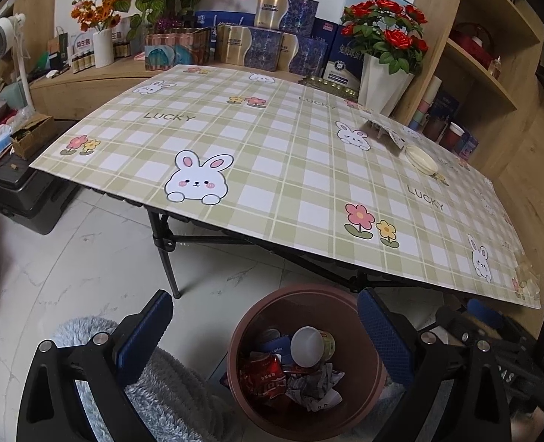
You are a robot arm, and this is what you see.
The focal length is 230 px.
In this picture, how far from the camera is the red crushed can near <265, 377>, in cm? Tell me briefly.
Close to 37.0 centimetres.
I'm checking: the point at <164, 92> further than 17 centimetres from the camera? Return a boolean.
true
What's the distance from my viewpoint to the low table near <265, 155>, in cm? Answer in a sentence.
The depth is 30.3 centimetres.
Which sits in front relative to the camera, the white-bottomed cup near <308, 345> or the brown round bin near <368, 391>? Tell me briefly.
Going with the brown round bin.
